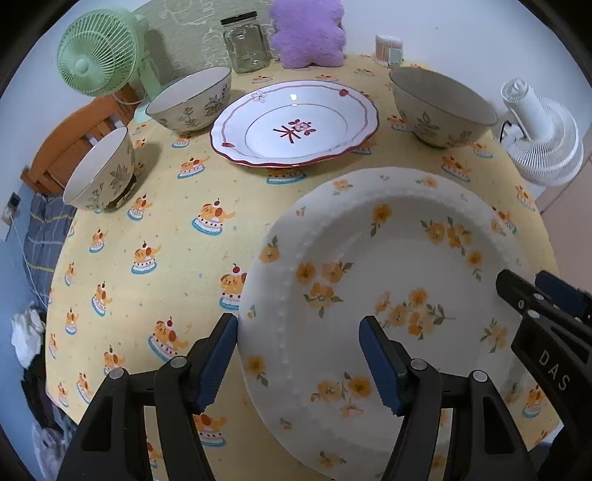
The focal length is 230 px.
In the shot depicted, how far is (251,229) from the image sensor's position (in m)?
0.185

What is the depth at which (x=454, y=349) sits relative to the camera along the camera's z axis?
118 millimetres

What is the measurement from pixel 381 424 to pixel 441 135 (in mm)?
240

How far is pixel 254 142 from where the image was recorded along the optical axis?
0.223 meters

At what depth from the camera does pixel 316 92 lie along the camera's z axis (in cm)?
23.1

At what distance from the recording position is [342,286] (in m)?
0.138

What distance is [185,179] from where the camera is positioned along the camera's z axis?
22.3cm

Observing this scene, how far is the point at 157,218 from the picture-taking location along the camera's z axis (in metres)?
0.207

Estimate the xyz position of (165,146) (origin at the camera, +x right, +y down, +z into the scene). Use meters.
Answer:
(-0.195, -0.163, 0.262)

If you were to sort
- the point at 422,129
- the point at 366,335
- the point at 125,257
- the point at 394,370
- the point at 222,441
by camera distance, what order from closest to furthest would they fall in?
the point at 394,370 < the point at 366,335 < the point at 222,441 < the point at 422,129 < the point at 125,257

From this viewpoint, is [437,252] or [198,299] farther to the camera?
[198,299]

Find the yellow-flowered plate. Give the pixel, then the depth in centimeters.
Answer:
(389,296), 13.7 centimeters

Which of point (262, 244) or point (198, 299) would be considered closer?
point (262, 244)

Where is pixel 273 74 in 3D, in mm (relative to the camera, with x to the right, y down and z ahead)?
(-45, -338, 315)

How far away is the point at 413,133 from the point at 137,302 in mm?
348

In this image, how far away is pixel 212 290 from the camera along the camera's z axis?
0.553 ft

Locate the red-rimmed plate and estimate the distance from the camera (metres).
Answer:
[296, 122], 0.230 metres

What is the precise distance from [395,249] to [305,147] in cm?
13.8

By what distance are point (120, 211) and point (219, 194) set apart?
15.7 centimetres
